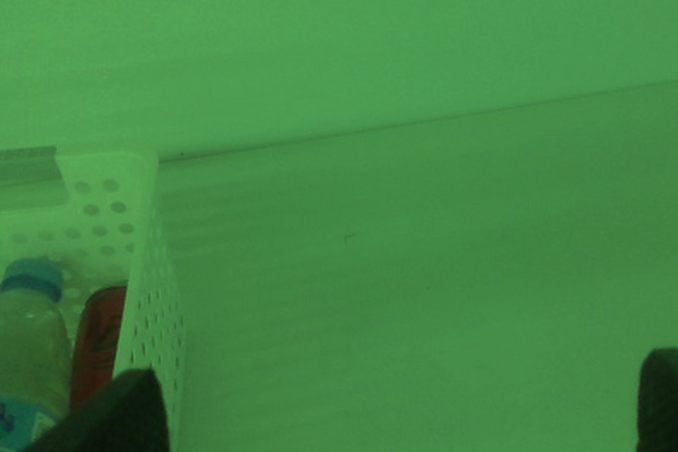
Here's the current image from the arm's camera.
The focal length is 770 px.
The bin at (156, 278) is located 29.6cm from the end effector's fingertips.
